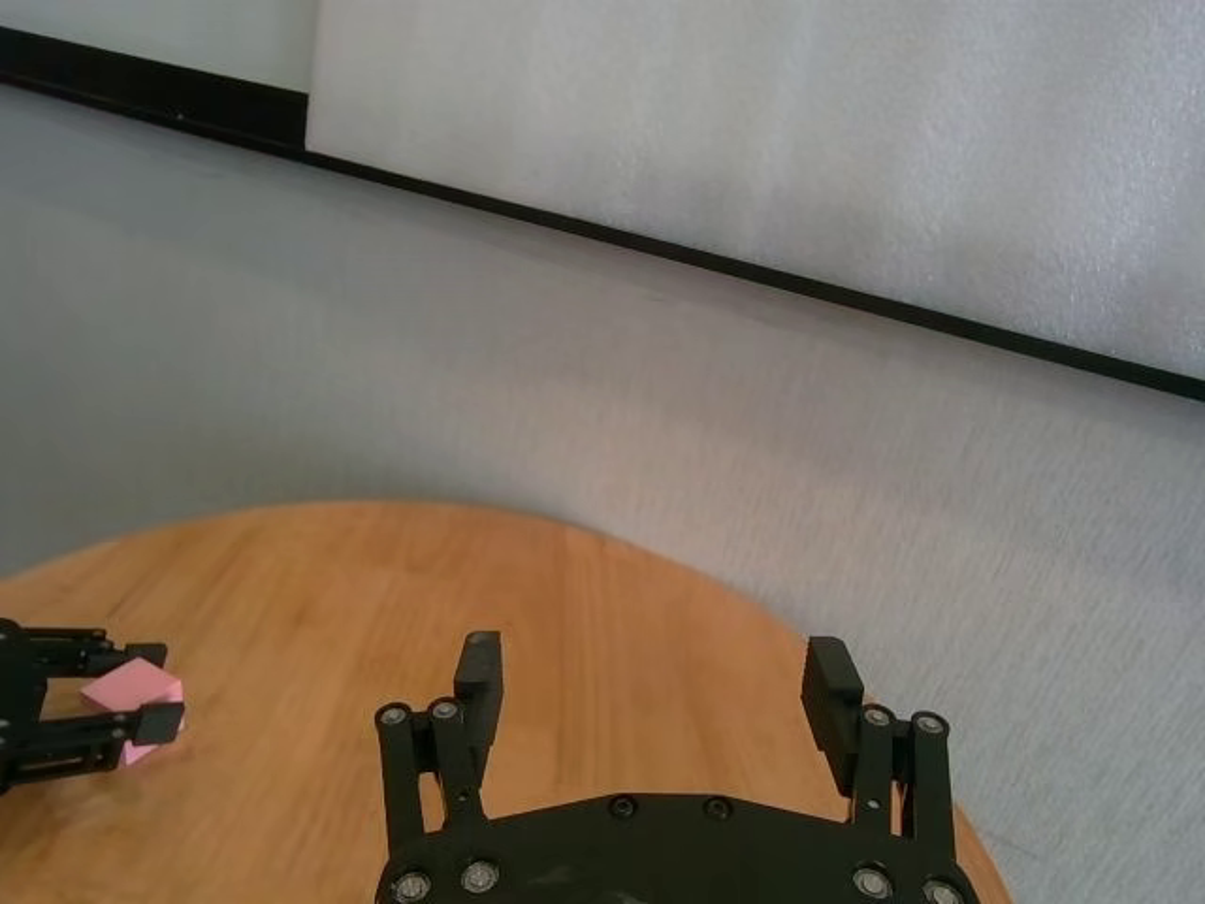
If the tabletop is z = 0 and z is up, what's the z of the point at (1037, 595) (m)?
0.083
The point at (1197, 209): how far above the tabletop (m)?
0.331
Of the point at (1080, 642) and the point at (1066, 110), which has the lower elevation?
point at (1080, 642)
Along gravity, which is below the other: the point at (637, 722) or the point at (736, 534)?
point at (637, 722)
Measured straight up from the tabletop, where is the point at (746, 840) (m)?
0.223
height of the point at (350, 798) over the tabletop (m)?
0.000
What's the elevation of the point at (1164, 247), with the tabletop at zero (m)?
0.311
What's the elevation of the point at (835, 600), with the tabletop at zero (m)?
0.022
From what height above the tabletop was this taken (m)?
0.307
